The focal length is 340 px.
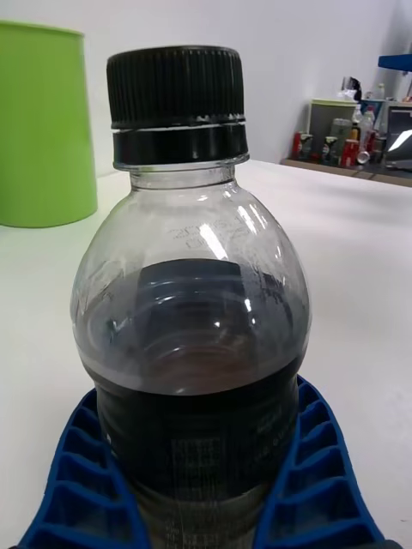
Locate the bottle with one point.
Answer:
(190, 344)

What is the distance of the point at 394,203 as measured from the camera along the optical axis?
1.964 feet

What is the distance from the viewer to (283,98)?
4.211 feet

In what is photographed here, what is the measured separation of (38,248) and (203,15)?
697 millimetres

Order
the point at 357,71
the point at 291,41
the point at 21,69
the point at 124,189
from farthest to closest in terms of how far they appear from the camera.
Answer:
the point at 357,71 → the point at 291,41 → the point at 124,189 → the point at 21,69

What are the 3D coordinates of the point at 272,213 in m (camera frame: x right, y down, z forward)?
(0.108, -0.100, 0.536)

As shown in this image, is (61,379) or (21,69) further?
(21,69)

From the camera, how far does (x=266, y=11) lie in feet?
3.21

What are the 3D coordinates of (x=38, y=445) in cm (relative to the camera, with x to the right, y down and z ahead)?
(-9.2, 9.4, 18.5)

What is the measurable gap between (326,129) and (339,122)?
0.220 ft

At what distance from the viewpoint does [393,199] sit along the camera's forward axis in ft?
2.04

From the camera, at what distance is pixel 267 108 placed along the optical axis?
1202mm

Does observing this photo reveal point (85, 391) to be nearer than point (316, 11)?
Yes

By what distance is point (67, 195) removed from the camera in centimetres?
44.5

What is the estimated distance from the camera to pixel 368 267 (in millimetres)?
383

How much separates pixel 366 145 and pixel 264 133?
2.014ft

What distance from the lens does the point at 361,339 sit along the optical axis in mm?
273

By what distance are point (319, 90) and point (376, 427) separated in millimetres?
1752
